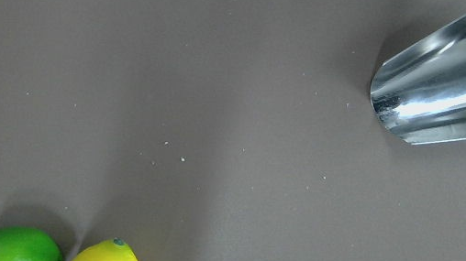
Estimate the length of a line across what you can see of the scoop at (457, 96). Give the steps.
Real span ≈ 8.7 cm
Endpoints: (448, 24), (463, 139)
Span in the image = √((463 − 448)² + (139 − 24)²) = 116 px
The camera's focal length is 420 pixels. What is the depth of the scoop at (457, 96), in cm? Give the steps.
Distance from the camera = focal length × real span ÷ span in the image = 420 × 8.7 ÷ 116 = 31.5 cm
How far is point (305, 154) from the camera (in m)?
0.348
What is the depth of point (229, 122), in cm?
35.0
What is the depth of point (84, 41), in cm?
35.1
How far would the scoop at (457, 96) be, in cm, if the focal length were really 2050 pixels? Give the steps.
Distance from the camera = focal length × real span ÷ span in the image = 2050 × 8.7 ÷ 116 = 153.8 cm
